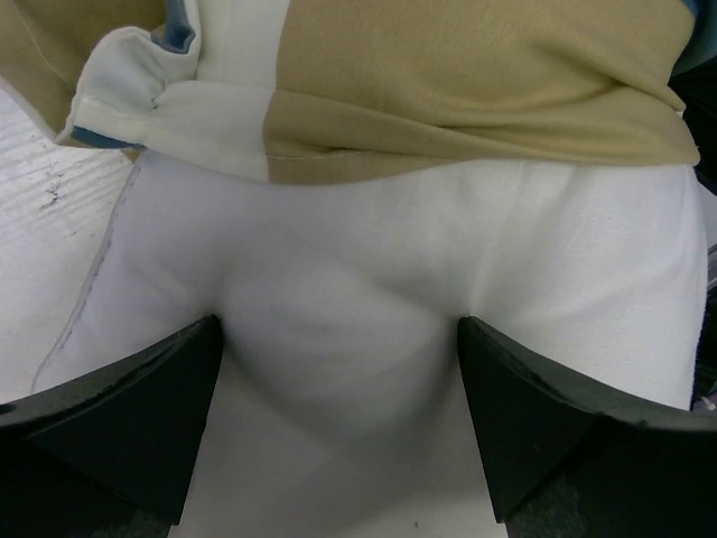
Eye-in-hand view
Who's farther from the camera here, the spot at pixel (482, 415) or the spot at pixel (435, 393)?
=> spot at pixel (435, 393)
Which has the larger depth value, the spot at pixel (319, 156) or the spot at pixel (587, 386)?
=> spot at pixel (319, 156)
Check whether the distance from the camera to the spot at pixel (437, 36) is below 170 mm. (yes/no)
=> yes
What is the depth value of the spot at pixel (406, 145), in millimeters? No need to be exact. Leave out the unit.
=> 140
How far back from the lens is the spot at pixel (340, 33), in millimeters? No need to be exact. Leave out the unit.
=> 136
